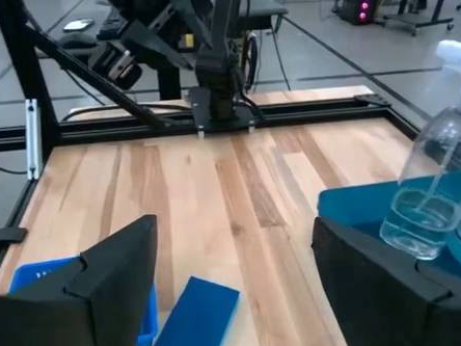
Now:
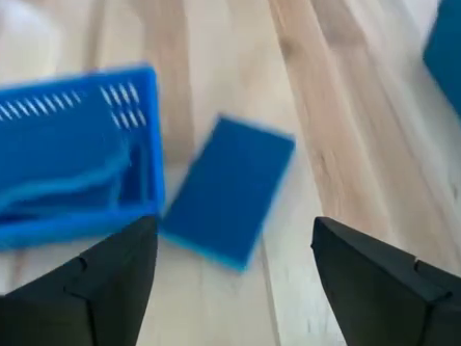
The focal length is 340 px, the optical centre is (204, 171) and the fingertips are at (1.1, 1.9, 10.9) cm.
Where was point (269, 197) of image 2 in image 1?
[223, 330]
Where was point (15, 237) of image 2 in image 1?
out of view
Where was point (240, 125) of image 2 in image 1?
[203, 280]
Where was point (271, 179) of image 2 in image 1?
[224, 318]
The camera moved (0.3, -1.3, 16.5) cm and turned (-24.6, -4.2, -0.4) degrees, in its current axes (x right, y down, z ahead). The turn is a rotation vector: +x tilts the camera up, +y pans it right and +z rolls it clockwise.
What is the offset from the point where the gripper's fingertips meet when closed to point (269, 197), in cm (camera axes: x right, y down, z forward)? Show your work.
In image 1: (223, 330)
Lens distortion: small
With the camera's turn undone = (223, 330) rotated by (24.6, 4.2, 0.4) degrees = (245, 174)
Shift in x = 245 - 269 = -24 px
Pixels from centre = 245 - 204 = 41 px
Depth = (focal length · move right - pixels from centre · move ahead) / shift = (340 · 0.3 - 41 · 16.5) / (-24) = (102 - 676.5) / (-24) = -574.5 / (-24) = 23.9 cm
Right of the camera = (x - centre x) · depth / focal length = (269 - 204) · 23.9 / 340 = 4.6 cm
Down from the camera = (y - centre y) · depth / focal length = (197 - 171) · 23.9 / 340 = 1.8 cm
From the fingertips = (right, down, depth) - fingertips = (4.6, 1.8, 23.9) - (1.1, 1.9, 10.9) = (3.5, -0.1, 13.0) cm
Between the fingers? no
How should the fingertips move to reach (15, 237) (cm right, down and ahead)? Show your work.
In image 1: out of view, so can't triangulate
Depth ≈ 20.1 cm
Right of the camera ≈ -11.3 cm
Down from the camera ≈ 4.0 cm
From the fingertips = (right, down, depth) - fingertips = (-11.3, 4.0, 20.1) - (1.1, 1.9, 10.9) = (-12.4, 2.1, 9.2) cm
Between the fingers? no
